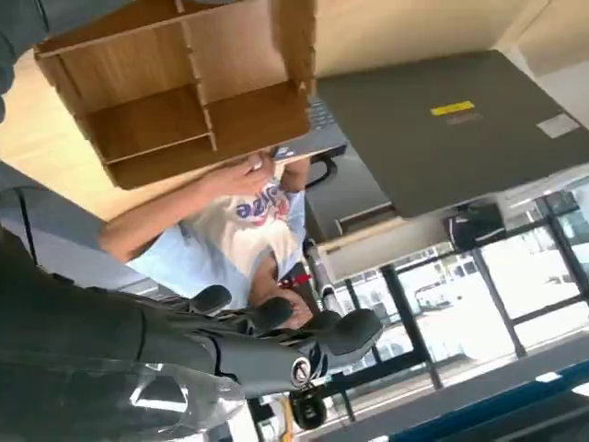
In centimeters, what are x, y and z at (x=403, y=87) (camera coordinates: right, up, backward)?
(15.6, 19.3, -59.2)

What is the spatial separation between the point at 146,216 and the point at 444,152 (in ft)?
1.809

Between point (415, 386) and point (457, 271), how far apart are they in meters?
1.406

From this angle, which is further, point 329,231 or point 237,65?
point 329,231

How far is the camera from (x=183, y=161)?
0.364 metres

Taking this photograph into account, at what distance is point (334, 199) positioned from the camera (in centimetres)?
260.9

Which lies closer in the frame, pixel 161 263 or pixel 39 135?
pixel 39 135

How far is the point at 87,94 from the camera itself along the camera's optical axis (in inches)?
12.78

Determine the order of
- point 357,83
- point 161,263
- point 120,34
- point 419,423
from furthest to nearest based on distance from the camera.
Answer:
point 419,423 → point 161,263 → point 357,83 → point 120,34

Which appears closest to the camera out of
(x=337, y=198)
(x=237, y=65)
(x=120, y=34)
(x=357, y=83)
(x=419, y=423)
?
(x=120, y=34)

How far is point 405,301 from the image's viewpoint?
480.1 centimetres

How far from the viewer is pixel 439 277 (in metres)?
4.807

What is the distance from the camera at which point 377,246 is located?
9.823 feet

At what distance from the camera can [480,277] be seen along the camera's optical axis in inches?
187.70

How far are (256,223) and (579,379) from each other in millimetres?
4704

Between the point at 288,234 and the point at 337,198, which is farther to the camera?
the point at 337,198

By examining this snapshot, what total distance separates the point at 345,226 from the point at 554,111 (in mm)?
2150

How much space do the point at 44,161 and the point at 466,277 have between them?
16.132 feet

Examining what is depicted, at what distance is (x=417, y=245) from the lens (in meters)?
3.019

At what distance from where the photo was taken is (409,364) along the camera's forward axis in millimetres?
4680

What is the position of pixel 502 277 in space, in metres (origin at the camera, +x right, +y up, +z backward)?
(2.381, -0.656, -4.780)

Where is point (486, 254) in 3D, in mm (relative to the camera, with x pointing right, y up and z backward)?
(2220, -394, -4815)

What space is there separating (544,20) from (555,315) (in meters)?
4.993
